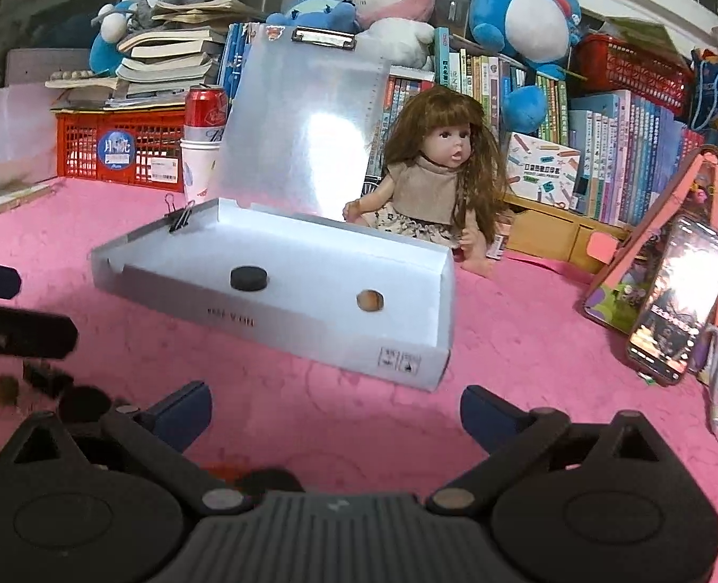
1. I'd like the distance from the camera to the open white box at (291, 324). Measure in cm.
26.0 cm.
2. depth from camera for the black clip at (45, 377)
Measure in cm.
17.7 cm.
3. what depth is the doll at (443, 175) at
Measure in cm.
49.8 cm.
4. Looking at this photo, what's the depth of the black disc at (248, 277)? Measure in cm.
33.9 cm.
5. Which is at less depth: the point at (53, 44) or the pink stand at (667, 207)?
The pink stand at (667, 207).
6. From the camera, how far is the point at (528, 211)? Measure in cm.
55.9 cm.
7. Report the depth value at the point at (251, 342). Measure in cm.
27.4 cm.
